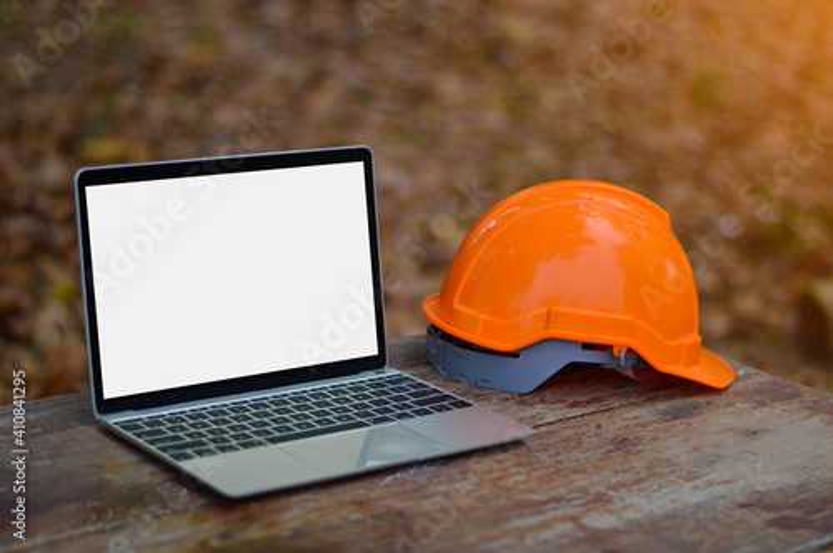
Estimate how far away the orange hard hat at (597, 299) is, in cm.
186.2
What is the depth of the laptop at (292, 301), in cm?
180.6
